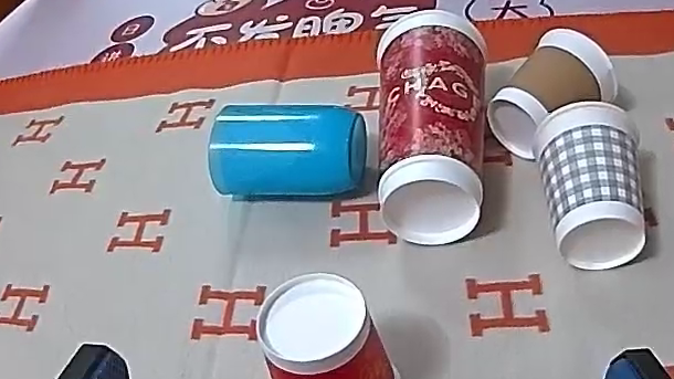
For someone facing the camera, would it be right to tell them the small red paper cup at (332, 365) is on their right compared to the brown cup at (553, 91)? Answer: Yes.
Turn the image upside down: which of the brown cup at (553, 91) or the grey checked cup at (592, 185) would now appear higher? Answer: The grey checked cup.
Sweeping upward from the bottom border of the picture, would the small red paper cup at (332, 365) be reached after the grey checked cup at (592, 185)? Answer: No.
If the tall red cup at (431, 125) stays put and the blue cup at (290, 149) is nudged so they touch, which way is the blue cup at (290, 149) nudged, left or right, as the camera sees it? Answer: Right.
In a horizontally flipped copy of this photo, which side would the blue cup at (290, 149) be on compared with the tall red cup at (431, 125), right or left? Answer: Right.
